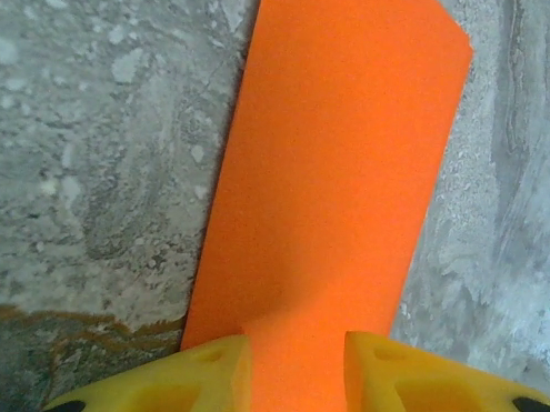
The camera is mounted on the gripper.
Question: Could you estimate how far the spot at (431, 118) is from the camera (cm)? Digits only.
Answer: 13.2

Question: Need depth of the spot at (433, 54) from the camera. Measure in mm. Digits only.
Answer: 121

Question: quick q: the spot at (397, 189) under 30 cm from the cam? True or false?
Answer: True.

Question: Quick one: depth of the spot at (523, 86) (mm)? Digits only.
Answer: 198

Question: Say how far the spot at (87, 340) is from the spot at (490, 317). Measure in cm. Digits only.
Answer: 29.6

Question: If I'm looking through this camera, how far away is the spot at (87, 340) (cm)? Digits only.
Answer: 6.8

